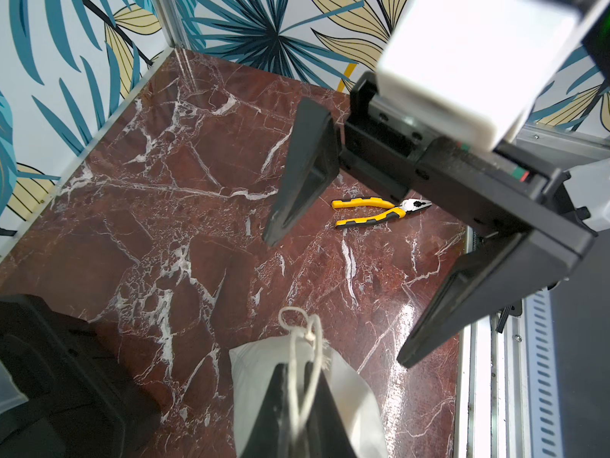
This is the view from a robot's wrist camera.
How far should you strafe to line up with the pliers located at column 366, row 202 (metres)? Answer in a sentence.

The lateral offset of the pliers located at column 366, row 202 from the gripper fingertips is 0.125 m right.

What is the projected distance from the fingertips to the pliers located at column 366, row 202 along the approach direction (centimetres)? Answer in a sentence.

Only counting the approach direction, the pliers located at column 366, row 202 is forward of the fingertip plane by 36.2 cm.

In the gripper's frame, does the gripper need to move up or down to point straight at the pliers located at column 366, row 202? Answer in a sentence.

In the gripper's own frame, the vertical direction toward the pliers located at column 366, row 202 is down.

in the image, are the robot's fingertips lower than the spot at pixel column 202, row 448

No.

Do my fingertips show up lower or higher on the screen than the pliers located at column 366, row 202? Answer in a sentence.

The fingertips are lower in the photo.

